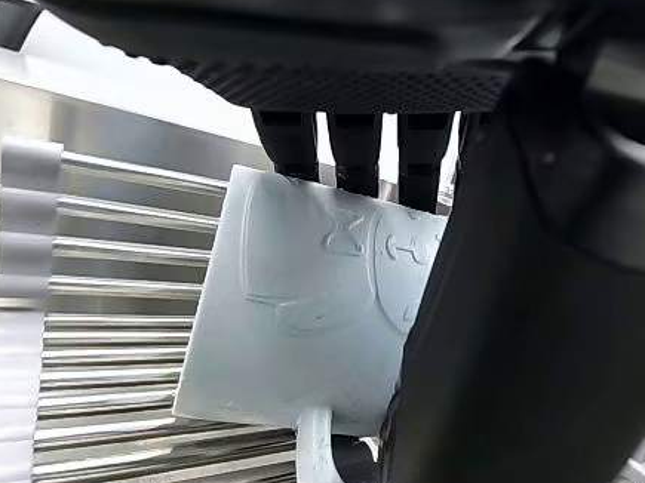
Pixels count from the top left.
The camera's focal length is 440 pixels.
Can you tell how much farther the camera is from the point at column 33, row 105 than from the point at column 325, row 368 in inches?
6.0 inches
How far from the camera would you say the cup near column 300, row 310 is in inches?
4.3 inches
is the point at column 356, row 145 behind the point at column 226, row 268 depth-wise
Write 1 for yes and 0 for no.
1
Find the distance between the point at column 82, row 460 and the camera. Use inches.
5.5 inches
